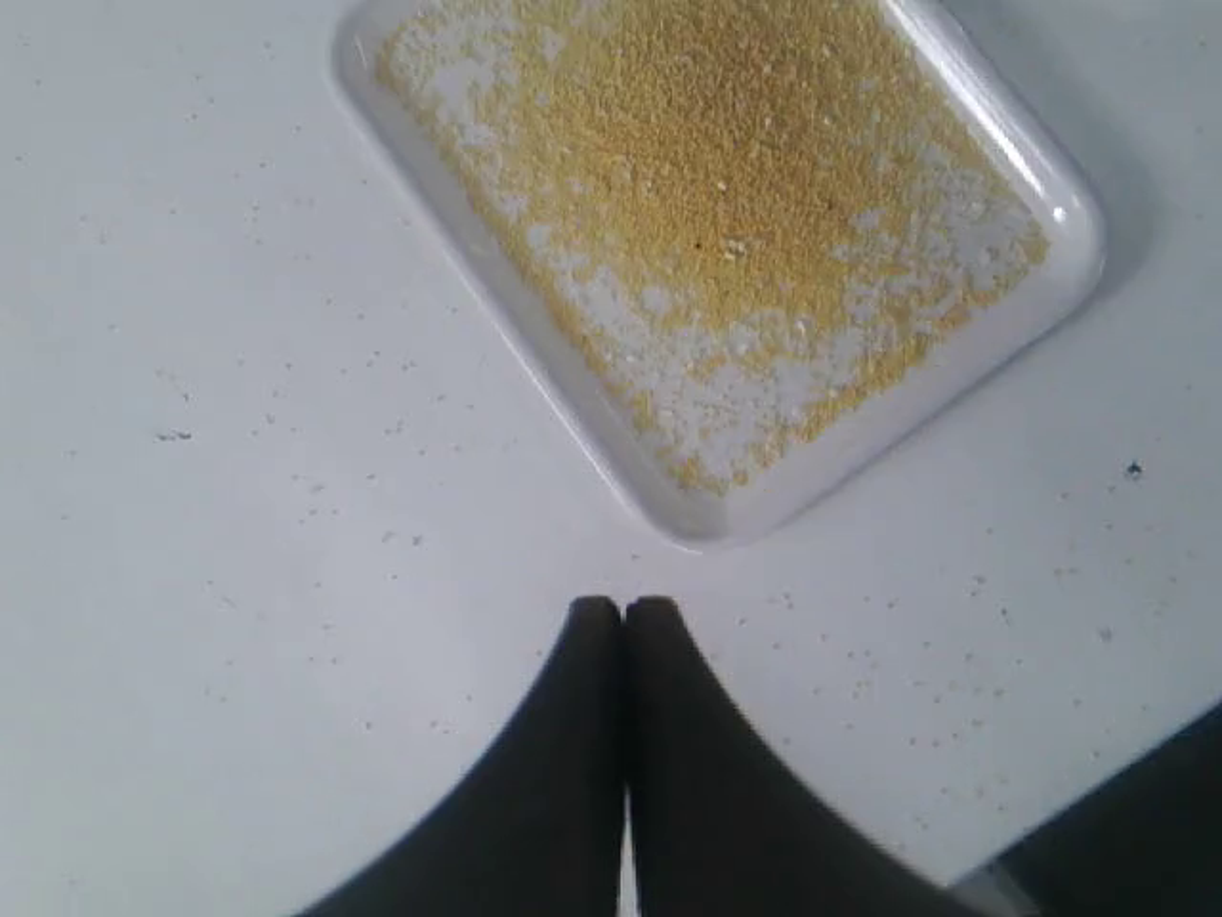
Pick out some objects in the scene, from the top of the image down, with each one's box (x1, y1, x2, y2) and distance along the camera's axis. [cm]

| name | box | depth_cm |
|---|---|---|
| white tray | [334, 0, 1106, 548] | 33.4 |
| yellow grain | [376, 0, 1048, 472] | 34.8 |

